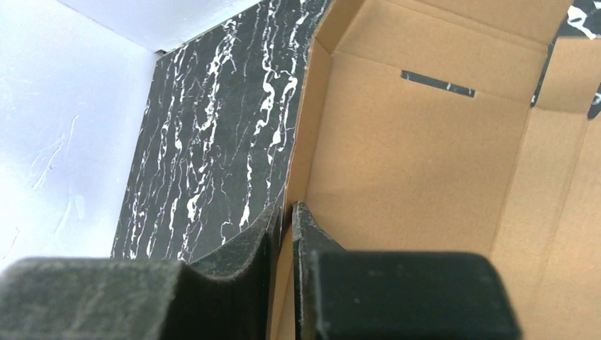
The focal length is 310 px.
[request] Give me the depth of point [518, 241]. A rough figure will do.
[reply] About 186mm.
[request] I'd like the distance from the camera to point [138, 16]. A rough figure will do.
[reply] About 628mm.
[request] I want the one farther from the camera, point [529, 238] or point [148, 115].
[reply] Point [148, 115].
[request] What is the depth value of point [464, 129]? A rough figure will do.
[reply] About 184mm.
